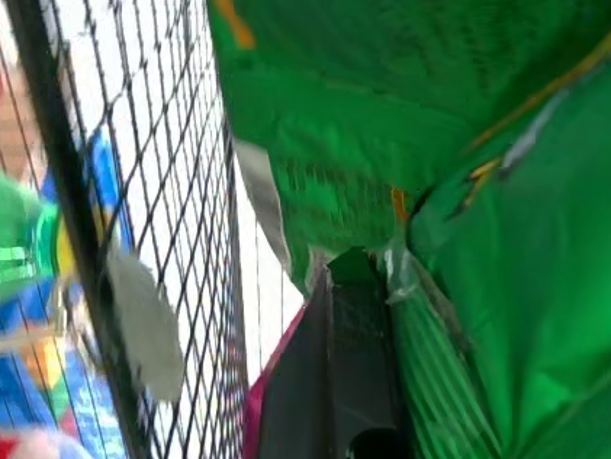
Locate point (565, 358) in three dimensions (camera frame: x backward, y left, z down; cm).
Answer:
(-6.5, -3.0, 1.5)

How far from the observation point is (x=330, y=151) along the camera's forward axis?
10.1 centimetres

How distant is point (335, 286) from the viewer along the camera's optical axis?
8.2 centimetres

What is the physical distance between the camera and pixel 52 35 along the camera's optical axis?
0.222 ft

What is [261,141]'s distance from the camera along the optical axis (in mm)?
102

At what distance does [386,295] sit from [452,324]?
1.1 centimetres

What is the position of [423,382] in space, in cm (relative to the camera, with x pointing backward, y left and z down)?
(-7.0, -1.5, 1.9)

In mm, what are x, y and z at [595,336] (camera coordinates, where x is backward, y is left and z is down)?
(-63, -33, 12)

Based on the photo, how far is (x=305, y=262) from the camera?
0.119m

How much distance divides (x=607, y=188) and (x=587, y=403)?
0.025 meters

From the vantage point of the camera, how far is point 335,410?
64 millimetres

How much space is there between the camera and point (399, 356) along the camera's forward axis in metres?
0.071

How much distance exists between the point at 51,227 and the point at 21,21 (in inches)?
7.11

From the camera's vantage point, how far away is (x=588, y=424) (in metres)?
0.064

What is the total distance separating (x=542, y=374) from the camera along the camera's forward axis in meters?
0.066

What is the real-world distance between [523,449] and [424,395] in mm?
13
